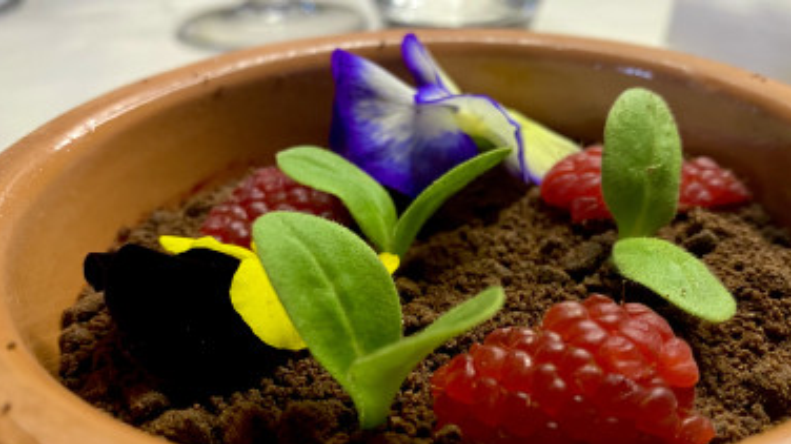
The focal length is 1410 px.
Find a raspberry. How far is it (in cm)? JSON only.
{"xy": [577, 390], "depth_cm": 12.4}
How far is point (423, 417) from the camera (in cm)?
13.1
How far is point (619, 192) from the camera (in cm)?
15.0
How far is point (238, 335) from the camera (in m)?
0.14
